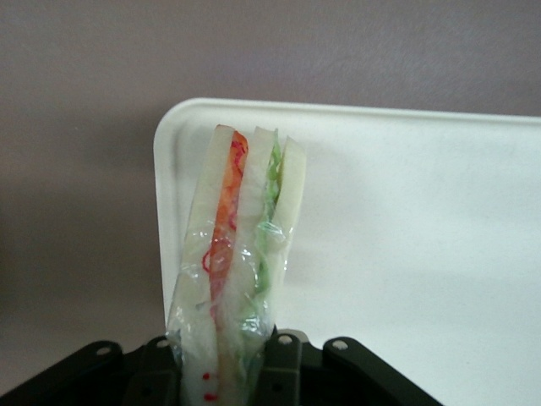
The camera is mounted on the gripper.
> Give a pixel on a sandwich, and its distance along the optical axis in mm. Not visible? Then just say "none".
241,271, 135 millimetres
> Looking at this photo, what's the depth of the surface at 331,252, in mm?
About 242 millimetres.
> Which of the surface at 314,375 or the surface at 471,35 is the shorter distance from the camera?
The surface at 314,375 is closest.
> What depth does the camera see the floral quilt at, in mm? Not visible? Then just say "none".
none
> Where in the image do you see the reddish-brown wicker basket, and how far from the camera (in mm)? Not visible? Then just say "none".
none
